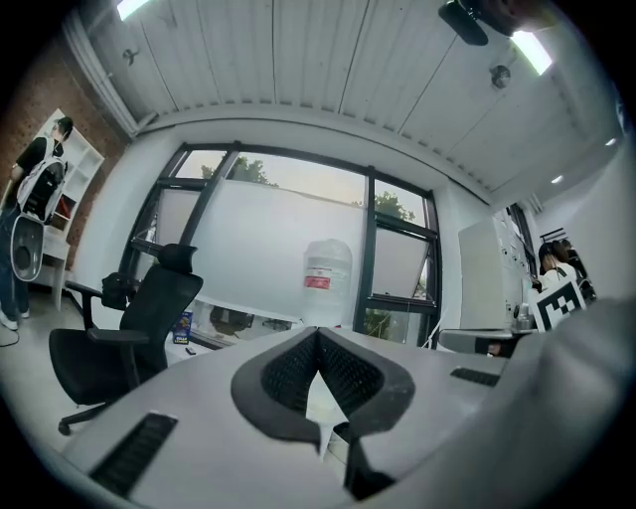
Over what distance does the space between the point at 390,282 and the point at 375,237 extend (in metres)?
0.491

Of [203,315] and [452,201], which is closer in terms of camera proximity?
[203,315]

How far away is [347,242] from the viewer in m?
1.374

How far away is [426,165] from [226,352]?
2.170m

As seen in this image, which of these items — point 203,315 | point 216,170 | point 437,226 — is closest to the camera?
point 203,315

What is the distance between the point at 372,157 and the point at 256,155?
1.345 meters

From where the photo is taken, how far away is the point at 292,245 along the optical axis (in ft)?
4.317

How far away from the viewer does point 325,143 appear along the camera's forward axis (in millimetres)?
1429

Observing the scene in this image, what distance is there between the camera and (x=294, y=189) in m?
1.464

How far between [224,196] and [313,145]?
3.650 feet

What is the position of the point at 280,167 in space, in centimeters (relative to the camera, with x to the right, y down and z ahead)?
(-41.8, -97.8, 151.8)

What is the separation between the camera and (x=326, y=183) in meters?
1.526

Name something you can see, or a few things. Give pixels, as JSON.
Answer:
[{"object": "person", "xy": [33, 153]}]

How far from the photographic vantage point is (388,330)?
130.3cm

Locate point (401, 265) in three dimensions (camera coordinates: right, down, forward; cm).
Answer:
(88.7, 11.9, 146.9)

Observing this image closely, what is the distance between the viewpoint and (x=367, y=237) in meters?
1.340

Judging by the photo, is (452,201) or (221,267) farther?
(452,201)

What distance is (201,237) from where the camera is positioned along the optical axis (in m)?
1.230
